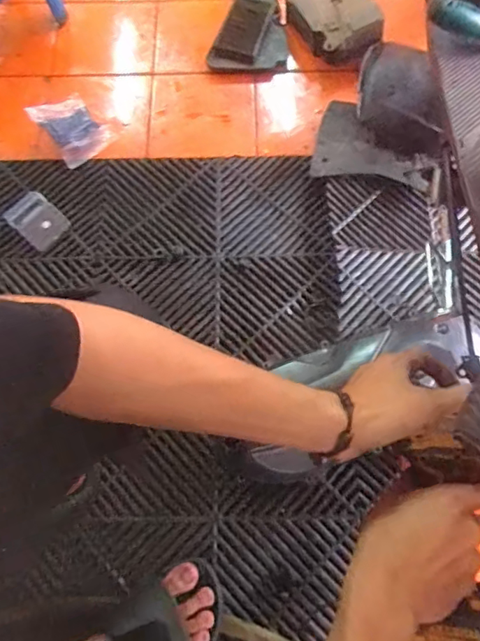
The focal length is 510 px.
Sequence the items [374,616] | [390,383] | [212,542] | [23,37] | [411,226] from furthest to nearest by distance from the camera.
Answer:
1. [23,37]
2. [411,226]
3. [212,542]
4. [390,383]
5. [374,616]

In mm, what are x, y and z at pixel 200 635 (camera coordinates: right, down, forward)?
(-48, 388, 650)

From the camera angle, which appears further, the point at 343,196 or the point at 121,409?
the point at 343,196

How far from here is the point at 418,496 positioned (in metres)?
0.413

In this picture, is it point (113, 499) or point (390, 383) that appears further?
point (113, 499)

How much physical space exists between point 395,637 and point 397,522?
7.6cm

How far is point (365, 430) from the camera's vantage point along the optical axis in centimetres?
39.7

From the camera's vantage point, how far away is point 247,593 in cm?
69.2

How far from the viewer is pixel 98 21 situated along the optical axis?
40.69 inches

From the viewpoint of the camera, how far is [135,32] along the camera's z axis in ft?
3.305

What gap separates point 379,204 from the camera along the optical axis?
865mm

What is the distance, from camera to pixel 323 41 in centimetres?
94.7

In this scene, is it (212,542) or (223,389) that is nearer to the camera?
(223,389)

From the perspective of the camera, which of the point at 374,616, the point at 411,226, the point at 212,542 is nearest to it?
the point at 374,616

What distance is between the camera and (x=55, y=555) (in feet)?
2.296

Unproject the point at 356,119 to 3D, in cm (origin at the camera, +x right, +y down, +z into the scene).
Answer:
(21.0, -36.1, 89.7)

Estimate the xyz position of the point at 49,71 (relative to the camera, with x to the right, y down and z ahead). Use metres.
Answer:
(-0.373, -0.486, 0.981)

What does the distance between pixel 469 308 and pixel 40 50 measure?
3.132ft

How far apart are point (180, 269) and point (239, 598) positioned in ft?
1.595

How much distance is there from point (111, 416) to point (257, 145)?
681mm

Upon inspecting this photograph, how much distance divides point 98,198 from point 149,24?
0.418m

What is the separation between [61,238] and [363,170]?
53.5 cm

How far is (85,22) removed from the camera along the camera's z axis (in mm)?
1035
